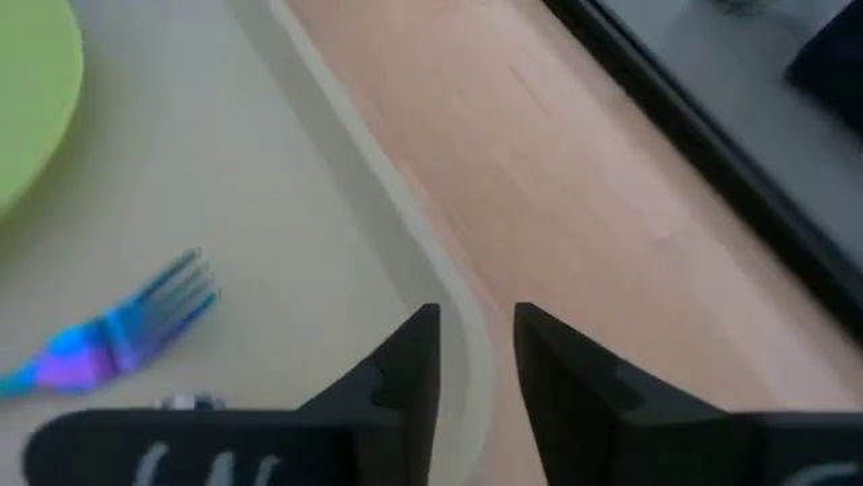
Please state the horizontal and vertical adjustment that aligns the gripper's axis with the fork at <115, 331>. 11.2 centimetres left, 1.8 centimetres down.
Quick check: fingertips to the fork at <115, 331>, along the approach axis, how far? Roughly 2.2 centimetres.
